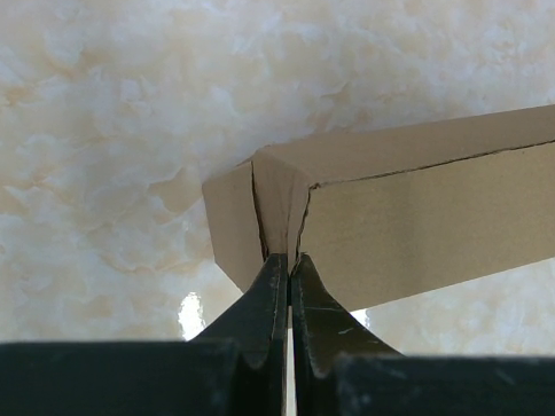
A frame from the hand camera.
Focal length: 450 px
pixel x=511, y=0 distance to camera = 0.407 m.
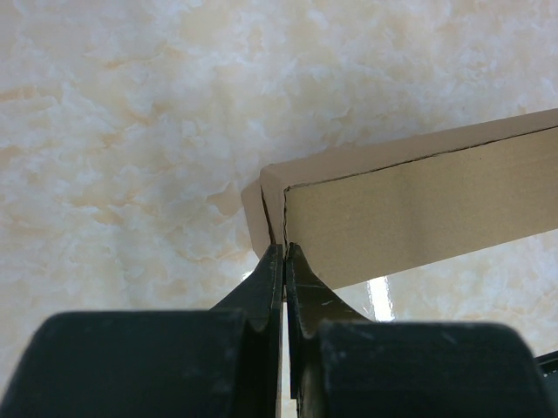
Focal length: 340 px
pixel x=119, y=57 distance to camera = 0.324 m.
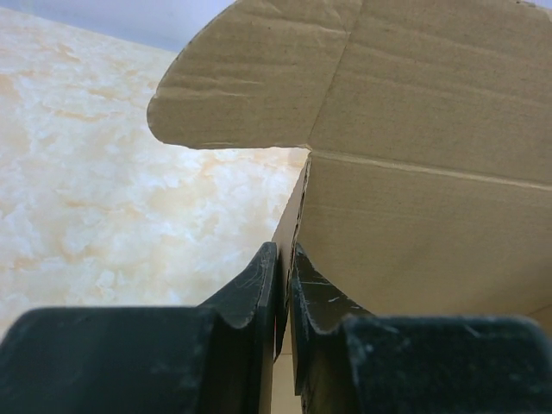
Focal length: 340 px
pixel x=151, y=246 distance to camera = 0.341 m.
